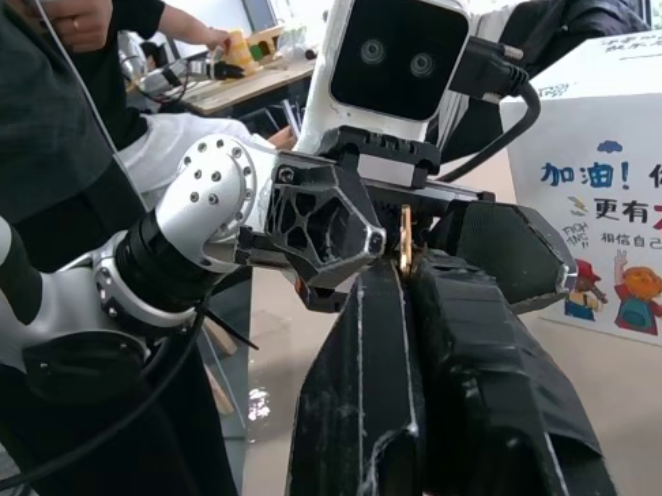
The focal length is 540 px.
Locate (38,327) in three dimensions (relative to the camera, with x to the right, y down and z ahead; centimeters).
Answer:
(-15.6, 4.3, 29.5)

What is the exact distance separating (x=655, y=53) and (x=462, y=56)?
0.153 m

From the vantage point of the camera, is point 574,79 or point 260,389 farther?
point 260,389

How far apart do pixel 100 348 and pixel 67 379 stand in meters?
0.024

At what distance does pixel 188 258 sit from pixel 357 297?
9.31 inches

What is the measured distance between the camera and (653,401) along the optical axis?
26.2cm

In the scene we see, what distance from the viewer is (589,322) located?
31.2 cm

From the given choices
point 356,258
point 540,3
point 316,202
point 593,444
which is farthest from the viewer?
point 540,3

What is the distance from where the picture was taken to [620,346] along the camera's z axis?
0.973 feet

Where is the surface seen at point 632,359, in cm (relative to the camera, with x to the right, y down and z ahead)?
(16.3, 6.0, 28.7)

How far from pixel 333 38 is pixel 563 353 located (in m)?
0.226

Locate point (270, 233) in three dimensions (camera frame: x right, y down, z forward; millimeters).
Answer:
(-20, -4, 177)

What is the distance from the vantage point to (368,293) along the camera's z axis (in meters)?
0.076

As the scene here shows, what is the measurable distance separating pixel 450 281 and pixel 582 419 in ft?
0.081

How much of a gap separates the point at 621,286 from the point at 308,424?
10.74 inches

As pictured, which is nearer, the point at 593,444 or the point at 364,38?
the point at 593,444

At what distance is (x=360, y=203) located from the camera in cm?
13.2

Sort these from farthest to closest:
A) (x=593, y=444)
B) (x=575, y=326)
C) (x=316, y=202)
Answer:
(x=575, y=326) → (x=316, y=202) → (x=593, y=444)

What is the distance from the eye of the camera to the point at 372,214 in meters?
0.125

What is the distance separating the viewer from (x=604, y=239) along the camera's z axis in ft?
0.916

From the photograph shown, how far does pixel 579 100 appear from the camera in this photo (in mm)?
254

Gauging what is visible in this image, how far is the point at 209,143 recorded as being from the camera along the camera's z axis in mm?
288

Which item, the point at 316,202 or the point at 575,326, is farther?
the point at 575,326
